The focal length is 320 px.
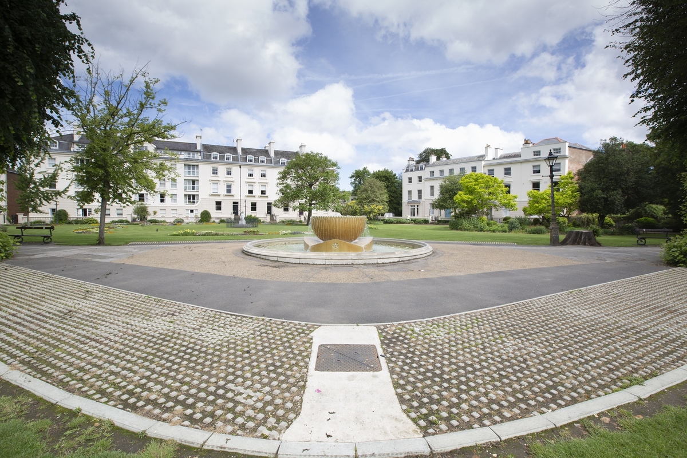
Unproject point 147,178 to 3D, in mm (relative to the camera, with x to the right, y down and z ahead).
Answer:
(-12251, -3166, 19891)

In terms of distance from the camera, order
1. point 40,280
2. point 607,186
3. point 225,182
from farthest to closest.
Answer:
point 225,182 → point 607,186 → point 40,280

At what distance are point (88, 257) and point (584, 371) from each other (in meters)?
16.4

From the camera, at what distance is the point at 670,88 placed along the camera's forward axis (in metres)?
10.9

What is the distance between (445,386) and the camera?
367cm

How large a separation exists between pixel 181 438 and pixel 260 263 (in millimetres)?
9354

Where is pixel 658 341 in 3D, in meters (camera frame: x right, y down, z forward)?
(4.95, 1.77, 5.00)

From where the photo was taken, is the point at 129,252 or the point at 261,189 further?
the point at 261,189

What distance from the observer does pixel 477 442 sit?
9.10ft

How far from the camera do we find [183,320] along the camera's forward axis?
579 cm

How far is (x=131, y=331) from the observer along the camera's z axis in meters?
5.29

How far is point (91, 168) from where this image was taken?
17906 millimetres

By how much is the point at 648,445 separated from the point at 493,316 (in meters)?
3.43

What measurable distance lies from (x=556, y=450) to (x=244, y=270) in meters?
9.38

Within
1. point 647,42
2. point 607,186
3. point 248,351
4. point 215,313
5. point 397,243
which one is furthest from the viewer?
point 607,186

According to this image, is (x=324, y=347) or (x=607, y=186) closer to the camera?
(x=324, y=347)

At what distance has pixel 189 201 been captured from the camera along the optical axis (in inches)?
2253

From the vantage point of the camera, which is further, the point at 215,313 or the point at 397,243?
the point at 397,243

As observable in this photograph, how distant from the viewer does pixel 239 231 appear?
31312 millimetres

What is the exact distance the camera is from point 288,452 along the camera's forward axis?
2.62 metres

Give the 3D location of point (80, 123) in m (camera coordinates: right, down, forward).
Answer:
(-15.47, -6.18, 18.72)

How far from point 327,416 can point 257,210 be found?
61.5 meters

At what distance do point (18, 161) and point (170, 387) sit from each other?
15703mm
